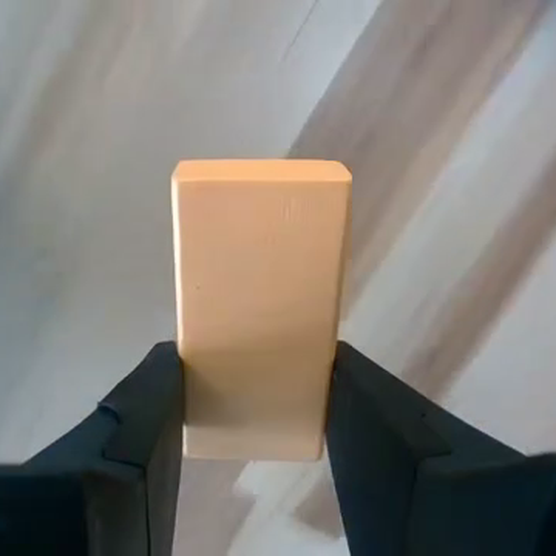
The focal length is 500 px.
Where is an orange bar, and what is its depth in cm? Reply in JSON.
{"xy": [261, 294], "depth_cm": 8.9}
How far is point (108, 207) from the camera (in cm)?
15.3
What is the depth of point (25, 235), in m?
0.154
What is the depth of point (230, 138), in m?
0.152
